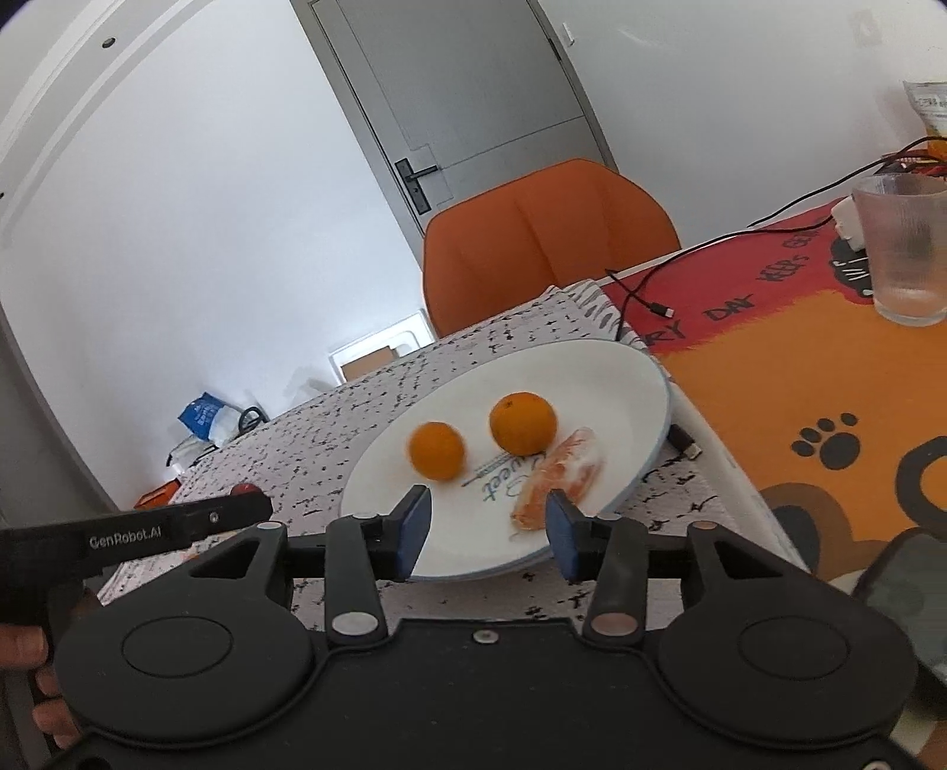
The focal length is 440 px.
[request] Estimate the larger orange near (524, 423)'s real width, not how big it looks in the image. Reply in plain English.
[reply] I'd estimate 4.2cm.
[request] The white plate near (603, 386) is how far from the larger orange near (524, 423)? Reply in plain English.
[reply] About 5.8cm apart.
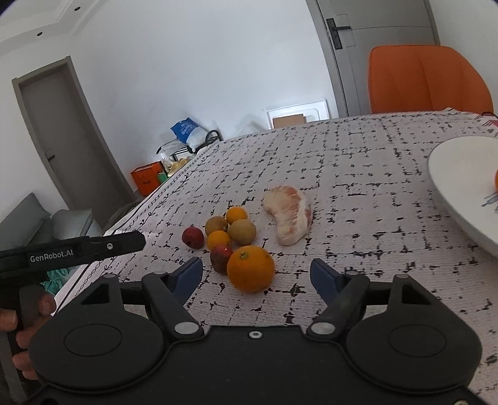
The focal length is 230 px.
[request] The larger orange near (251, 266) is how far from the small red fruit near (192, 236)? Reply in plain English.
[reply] About 10.2cm apart.
